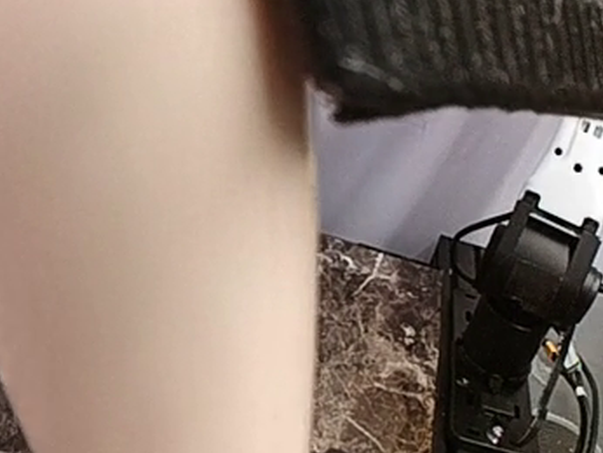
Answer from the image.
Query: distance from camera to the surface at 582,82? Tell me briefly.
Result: About 0.041 m.
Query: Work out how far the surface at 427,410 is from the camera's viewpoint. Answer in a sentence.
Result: It's roughly 0.431 m from the lens.
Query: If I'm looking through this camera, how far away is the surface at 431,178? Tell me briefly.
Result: Depth: 0.656 m.
